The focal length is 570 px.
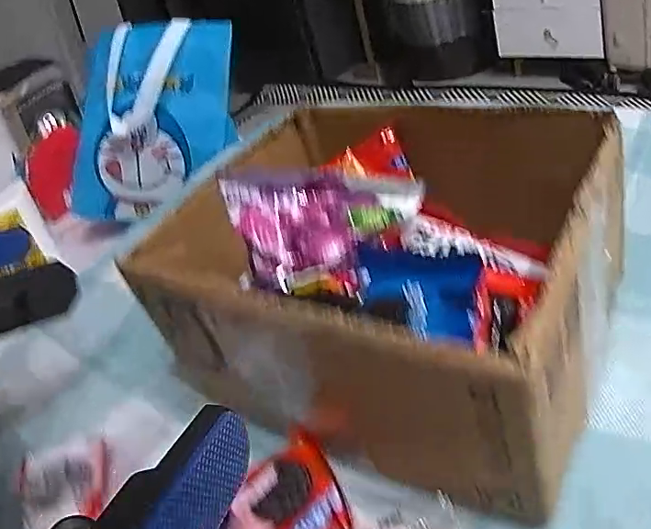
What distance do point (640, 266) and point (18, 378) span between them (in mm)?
495

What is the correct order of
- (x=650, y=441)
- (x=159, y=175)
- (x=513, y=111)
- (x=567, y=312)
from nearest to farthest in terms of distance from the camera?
(x=567, y=312) → (x=650, y=441) → (x=513, y=111) → (x=159, y=175)

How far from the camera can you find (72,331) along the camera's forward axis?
0.465 meters

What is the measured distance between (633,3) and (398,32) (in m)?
1.097

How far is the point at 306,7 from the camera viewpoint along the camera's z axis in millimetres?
2597

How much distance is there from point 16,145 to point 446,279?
1.109 metres

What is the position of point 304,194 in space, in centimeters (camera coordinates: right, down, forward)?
(-1.0, -3.3, 26.5)

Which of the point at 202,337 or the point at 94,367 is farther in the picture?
the point at 94,367

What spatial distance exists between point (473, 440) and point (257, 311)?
0.303 ft

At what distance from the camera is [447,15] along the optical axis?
2.245 meters

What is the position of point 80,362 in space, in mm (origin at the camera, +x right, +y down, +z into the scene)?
(-203, 76, 423)

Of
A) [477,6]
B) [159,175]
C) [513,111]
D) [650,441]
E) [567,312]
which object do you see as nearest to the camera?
[567,312]

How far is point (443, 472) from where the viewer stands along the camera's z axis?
0.714ft

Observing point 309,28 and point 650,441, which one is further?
point 309,28

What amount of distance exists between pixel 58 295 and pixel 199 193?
136 mm

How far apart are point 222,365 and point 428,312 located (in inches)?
4.34

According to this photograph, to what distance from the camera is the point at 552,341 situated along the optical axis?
167 mm

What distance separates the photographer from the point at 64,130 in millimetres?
911

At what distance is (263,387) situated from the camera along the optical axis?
10.34 inches

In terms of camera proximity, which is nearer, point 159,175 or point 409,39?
point 159,175

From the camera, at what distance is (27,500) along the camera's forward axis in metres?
0.303

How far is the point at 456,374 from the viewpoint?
16.4cm

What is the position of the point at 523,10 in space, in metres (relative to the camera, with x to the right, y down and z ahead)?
(0.742, -1.022, 1.985)
